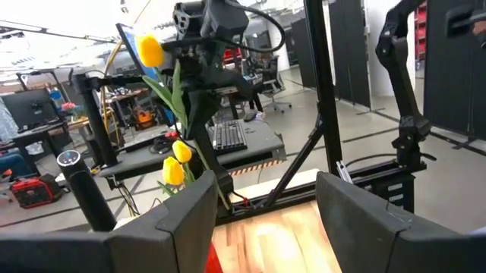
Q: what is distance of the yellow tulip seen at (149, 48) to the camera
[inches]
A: 13.1 in from the camera.
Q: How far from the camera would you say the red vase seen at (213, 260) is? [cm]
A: I'd say 52.0 cm.
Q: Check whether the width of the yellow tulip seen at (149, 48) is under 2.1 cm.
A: No.
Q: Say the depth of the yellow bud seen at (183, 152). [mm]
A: I'd say 485 mm.
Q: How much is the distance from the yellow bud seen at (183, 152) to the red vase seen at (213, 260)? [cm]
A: It's about 24.0 cm.
